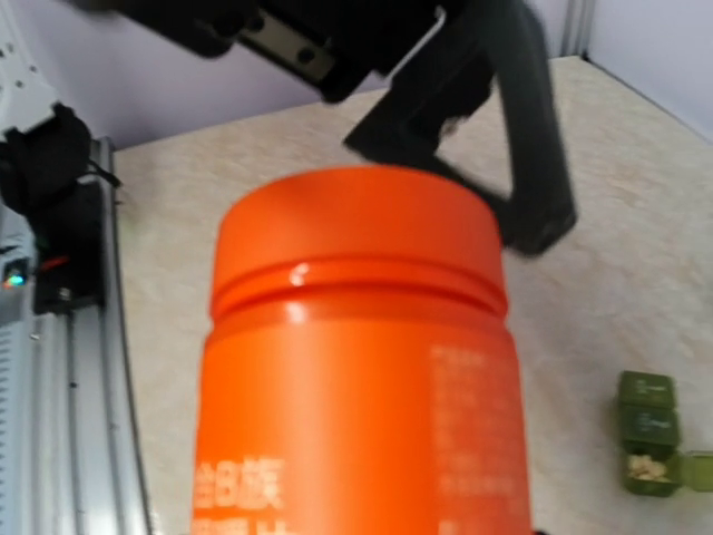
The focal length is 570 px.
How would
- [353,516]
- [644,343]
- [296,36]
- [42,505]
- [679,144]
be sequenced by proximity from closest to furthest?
[353,516] → [296,36] → [42,505] → [644,343] → [679,144]

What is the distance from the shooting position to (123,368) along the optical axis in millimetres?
432

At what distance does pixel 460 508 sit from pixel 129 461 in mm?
369

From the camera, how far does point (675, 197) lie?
56.2cm

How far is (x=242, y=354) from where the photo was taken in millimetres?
72

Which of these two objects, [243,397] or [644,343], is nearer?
[243,397]

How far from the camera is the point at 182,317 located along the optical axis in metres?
0.47

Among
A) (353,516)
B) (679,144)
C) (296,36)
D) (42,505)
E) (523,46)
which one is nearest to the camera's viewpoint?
(353,516)

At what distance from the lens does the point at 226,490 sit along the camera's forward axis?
65 mm

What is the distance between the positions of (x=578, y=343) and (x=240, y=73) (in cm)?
55.0

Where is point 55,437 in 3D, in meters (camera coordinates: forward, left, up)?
(0.384, 0.220, -0.126)

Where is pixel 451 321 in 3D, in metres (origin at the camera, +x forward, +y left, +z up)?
(0.070, -0.013, -0.007)

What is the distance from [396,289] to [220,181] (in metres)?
0.58

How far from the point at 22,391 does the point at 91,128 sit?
16.35 inches

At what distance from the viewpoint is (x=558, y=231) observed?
0.12 meters

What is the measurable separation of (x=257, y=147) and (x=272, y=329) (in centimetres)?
62.3

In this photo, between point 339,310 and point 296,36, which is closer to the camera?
point 339,310

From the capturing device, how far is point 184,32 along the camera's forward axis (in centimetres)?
13.2

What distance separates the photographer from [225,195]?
59.8 cm

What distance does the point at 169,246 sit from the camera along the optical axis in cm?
54.0

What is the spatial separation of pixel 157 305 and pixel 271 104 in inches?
15.77

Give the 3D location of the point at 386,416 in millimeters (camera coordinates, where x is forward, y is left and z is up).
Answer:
(63, -4, -17)

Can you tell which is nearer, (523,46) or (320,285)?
(320,285)
